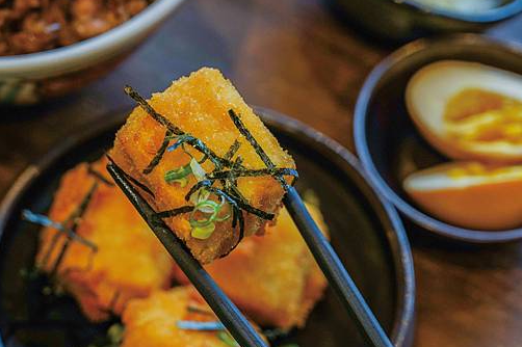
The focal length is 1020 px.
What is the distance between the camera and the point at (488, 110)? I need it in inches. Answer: ~15.7 in
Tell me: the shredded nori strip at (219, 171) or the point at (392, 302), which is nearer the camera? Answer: the shredded nori strip at (219, 171)
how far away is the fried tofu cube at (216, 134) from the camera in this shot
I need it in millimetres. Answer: ~266 mm
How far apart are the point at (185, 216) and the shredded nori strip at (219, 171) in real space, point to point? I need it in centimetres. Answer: ~1.4 cm
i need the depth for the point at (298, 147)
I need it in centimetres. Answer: ~37.7 cm
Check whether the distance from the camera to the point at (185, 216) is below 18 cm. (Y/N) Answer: N
